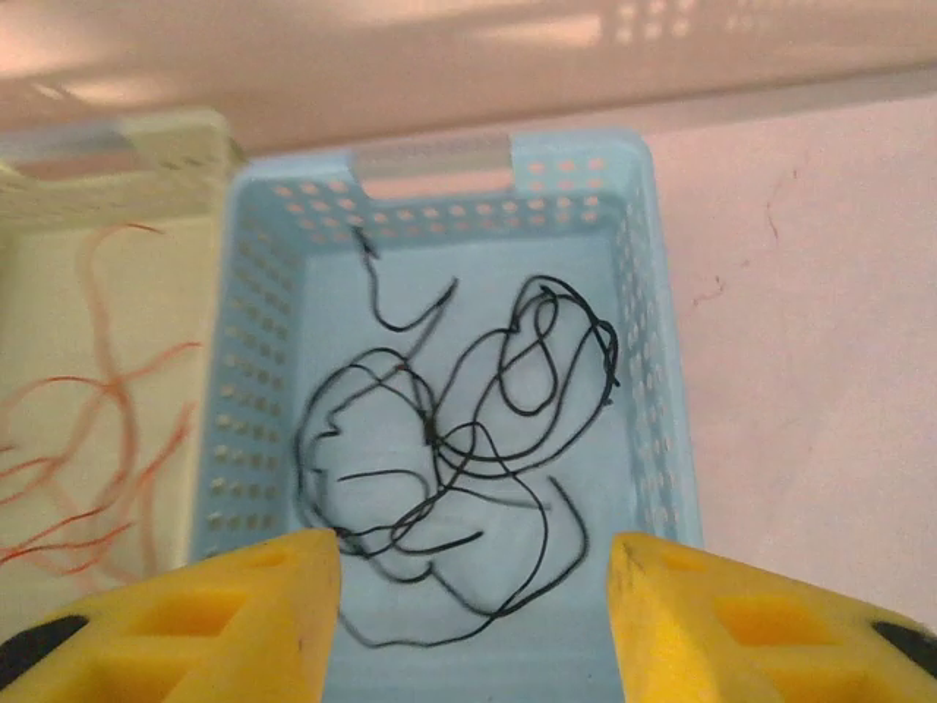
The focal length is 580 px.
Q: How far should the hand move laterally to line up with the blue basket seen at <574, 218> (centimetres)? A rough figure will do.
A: Right: 6 cm
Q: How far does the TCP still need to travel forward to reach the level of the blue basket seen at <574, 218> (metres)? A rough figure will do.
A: 0.24 m
